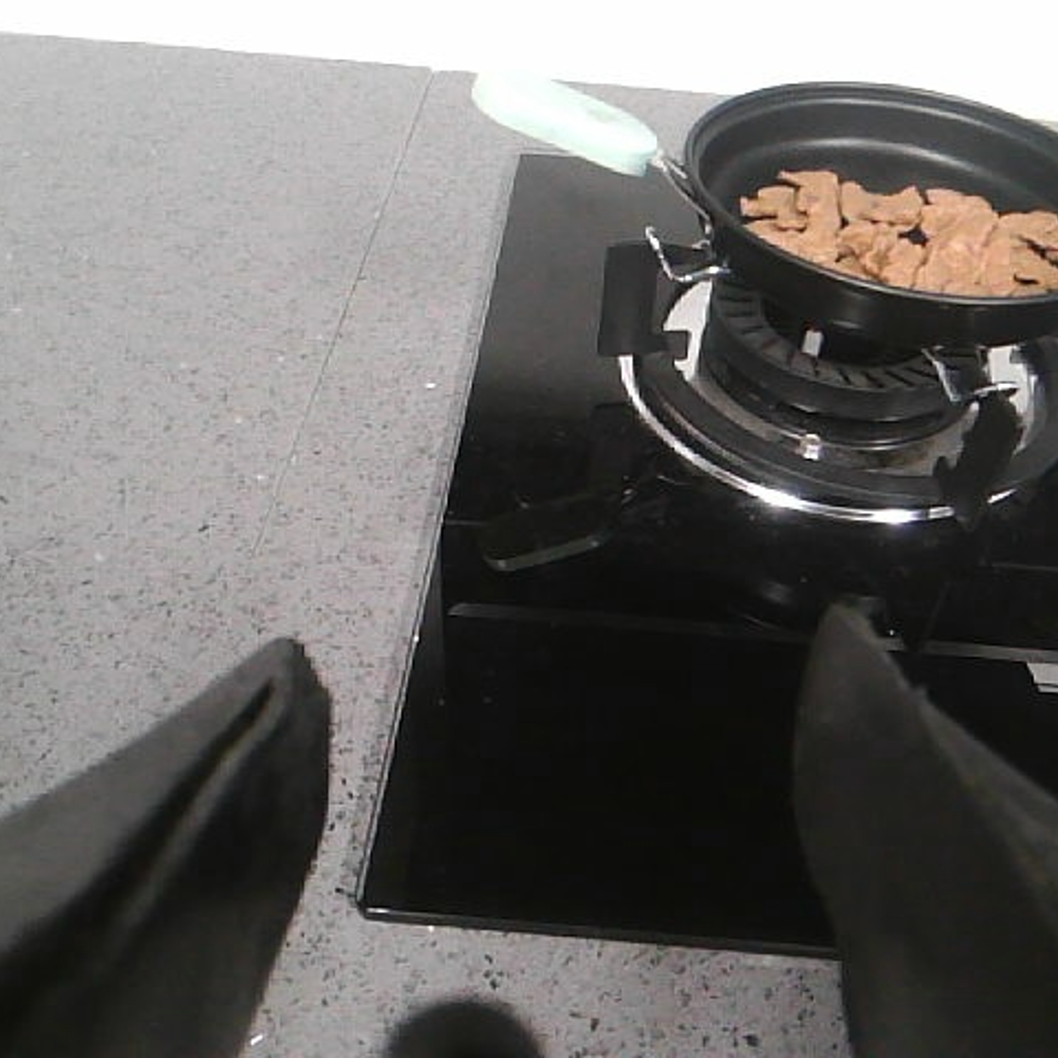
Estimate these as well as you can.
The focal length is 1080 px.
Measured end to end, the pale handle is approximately 6 cm.
